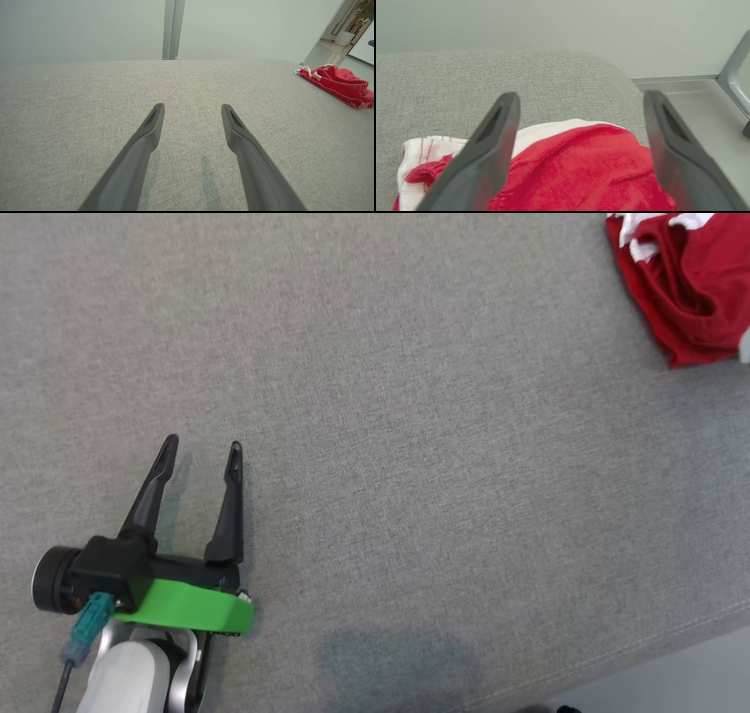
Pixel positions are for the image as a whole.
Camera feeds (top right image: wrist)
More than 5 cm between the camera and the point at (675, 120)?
Yes.
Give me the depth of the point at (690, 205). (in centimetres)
Roughly 7.3 cm.
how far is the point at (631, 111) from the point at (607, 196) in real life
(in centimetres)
Roughly 14.3 cm.
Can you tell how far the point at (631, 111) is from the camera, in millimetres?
Roughly 314 mm.
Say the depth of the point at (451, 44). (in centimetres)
Roughly 61.5 cm.
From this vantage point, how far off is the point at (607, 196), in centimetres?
Roughly 18.6 cm.
